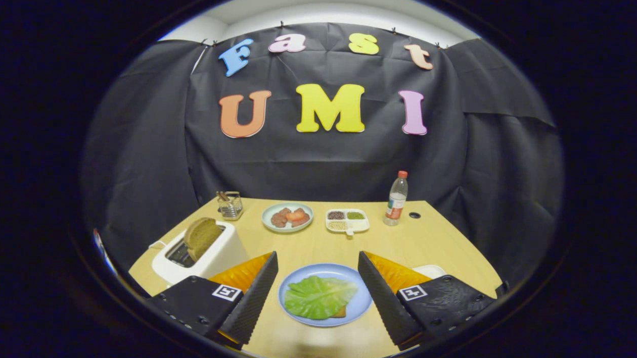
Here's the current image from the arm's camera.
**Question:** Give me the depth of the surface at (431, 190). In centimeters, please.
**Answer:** The depth is 84.4 cm.

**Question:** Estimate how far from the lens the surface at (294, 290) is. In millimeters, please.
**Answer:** The camera is 274 mm from the surface at (294, 290).

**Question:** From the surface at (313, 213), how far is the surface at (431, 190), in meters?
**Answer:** It comes to 0.774 m.

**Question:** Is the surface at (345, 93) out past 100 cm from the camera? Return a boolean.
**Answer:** false

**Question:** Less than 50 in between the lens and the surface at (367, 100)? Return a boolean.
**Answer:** true

